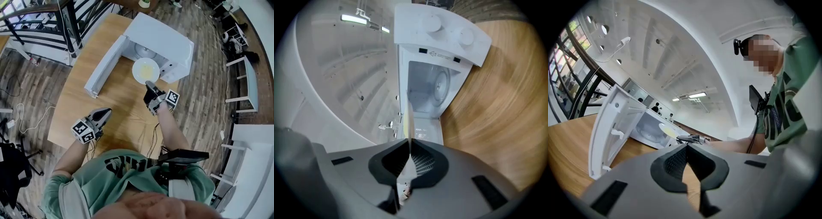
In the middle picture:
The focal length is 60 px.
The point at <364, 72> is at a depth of 2711 mm.
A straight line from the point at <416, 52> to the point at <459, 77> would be 169 mm long.
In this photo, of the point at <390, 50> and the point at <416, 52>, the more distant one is the point at <390, 50>.
